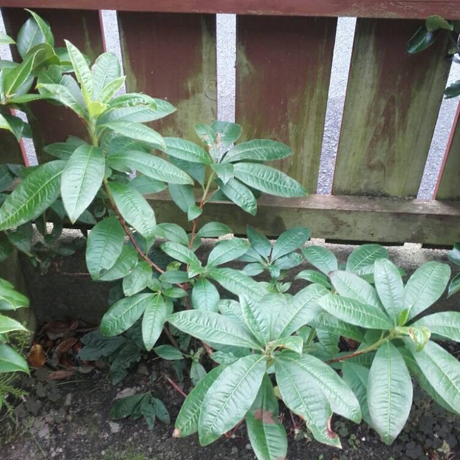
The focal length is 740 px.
longest dimension the green leaf at (389, 392)
[m] Just the number.
0.117
How far does the fence plank at (388, 111) lie from the point of view of this shot? [m] Just the number.
1.167
Let's figure out how wide the fence plank at (388, 111) is. [m] Just the number.
0.146
